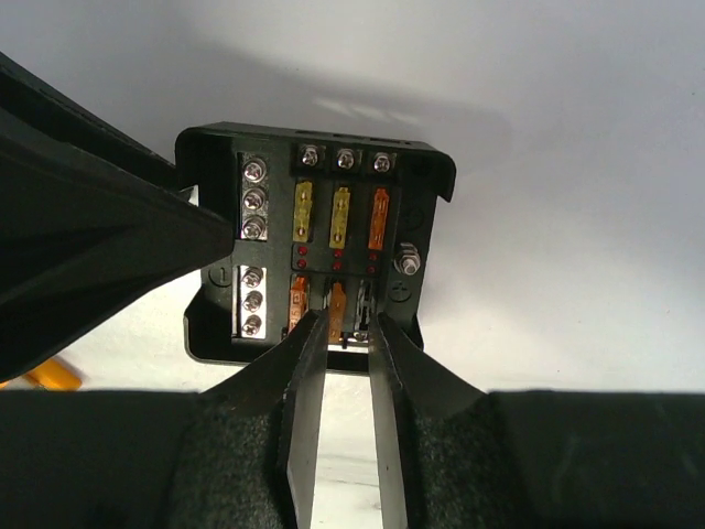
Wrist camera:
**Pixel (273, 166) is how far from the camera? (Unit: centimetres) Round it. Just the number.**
14

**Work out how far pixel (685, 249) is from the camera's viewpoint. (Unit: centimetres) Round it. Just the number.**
18

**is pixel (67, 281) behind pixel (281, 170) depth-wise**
no

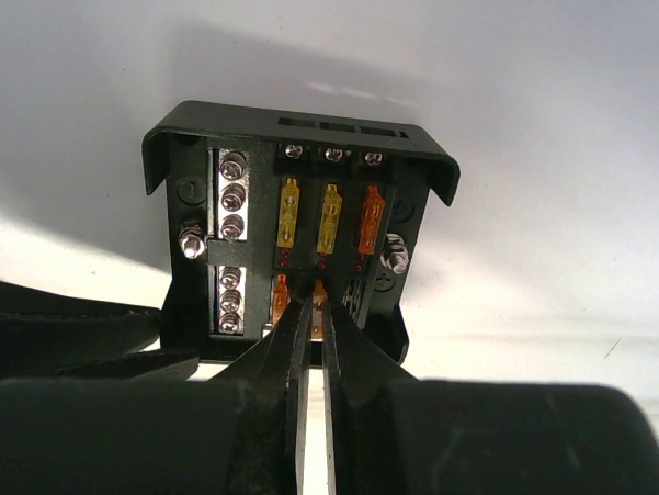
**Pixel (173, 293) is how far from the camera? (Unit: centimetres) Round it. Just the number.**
15

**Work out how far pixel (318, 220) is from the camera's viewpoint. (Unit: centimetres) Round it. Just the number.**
14

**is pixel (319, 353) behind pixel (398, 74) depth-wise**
no

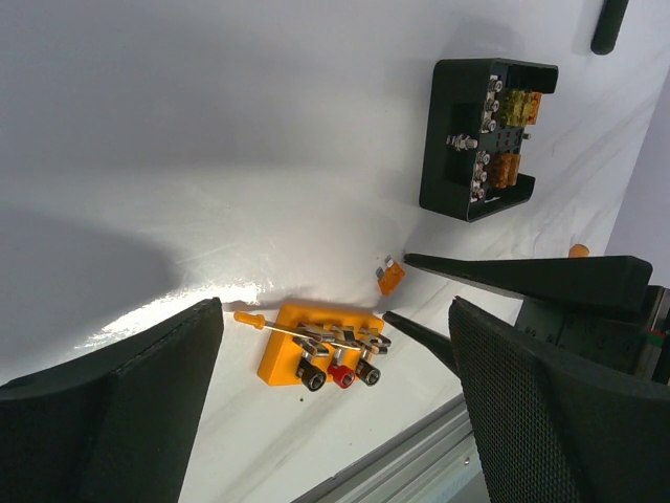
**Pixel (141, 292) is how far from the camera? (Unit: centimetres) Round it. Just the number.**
15

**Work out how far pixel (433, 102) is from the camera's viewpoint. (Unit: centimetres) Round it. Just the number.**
23

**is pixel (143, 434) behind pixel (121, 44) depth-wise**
no

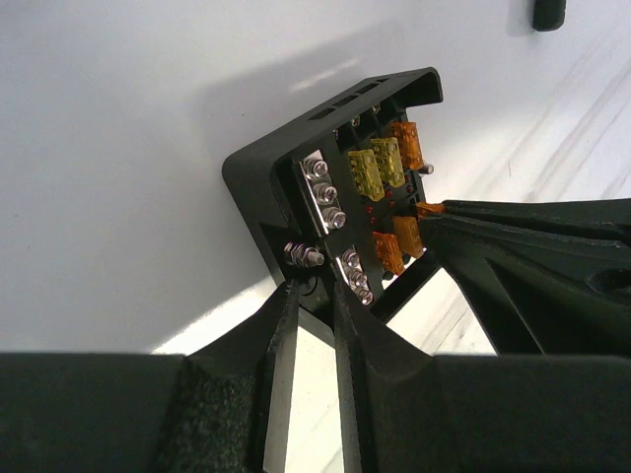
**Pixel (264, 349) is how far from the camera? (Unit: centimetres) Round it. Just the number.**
8

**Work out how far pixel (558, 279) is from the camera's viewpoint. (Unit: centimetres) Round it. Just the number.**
11

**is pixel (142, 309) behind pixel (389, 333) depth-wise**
yes

